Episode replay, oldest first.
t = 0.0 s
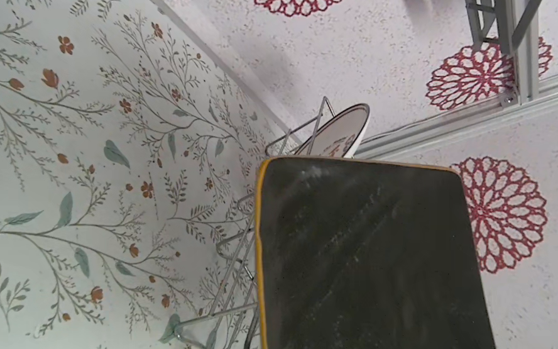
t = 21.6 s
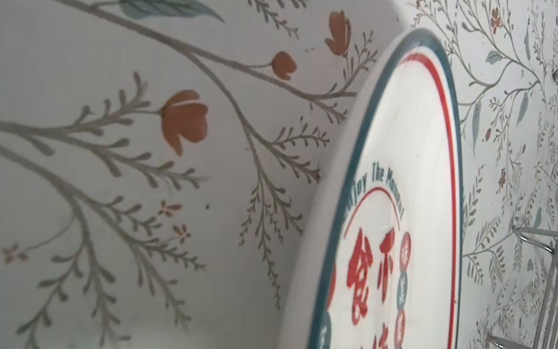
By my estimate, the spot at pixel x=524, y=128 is 0.336 metres from the camera.
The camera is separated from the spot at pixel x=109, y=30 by 0.098 metres.
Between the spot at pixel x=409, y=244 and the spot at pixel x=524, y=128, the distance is 0.205 metres.
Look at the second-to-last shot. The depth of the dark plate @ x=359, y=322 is 0.255 metres.
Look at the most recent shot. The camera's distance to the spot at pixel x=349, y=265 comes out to 0.145 metres.
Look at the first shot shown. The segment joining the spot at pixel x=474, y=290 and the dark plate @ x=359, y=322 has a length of 0.119 metres.
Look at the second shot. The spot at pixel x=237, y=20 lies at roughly 0.124 metres from the camera.
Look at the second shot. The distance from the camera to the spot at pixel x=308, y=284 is 0.079 metres.
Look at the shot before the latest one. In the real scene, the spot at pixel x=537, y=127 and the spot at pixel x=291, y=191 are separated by 0.735 metres, point to point.
